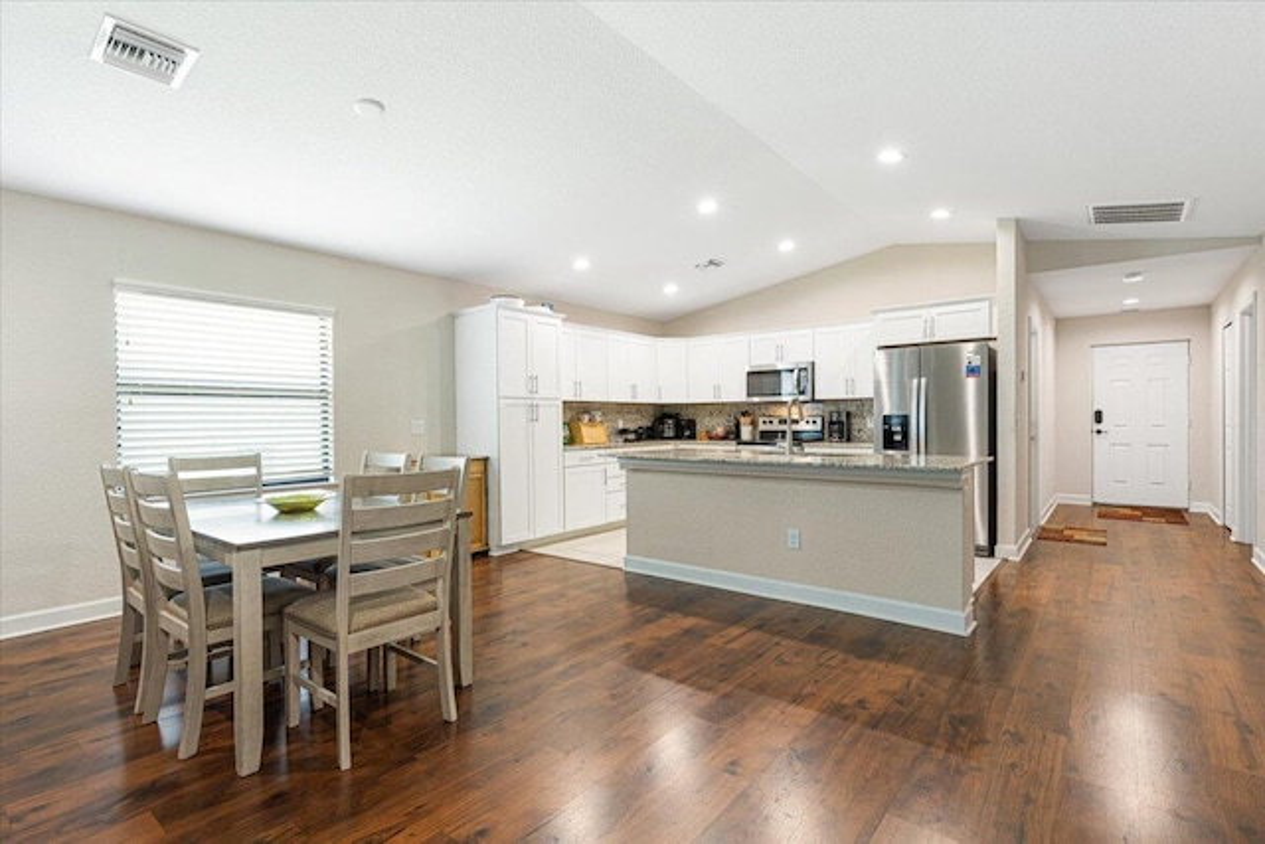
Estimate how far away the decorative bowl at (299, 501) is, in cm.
284.2
